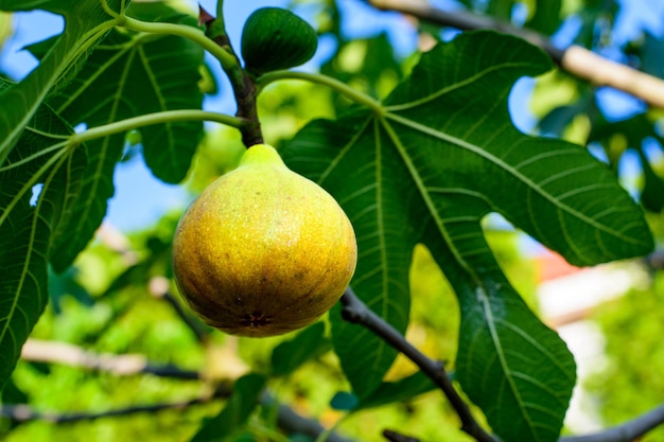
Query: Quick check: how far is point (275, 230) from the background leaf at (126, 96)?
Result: About 0.154 m.
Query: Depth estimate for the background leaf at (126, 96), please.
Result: About 0.448 m.
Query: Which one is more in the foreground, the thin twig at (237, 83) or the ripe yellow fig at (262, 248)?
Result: The ripe yellow fig.
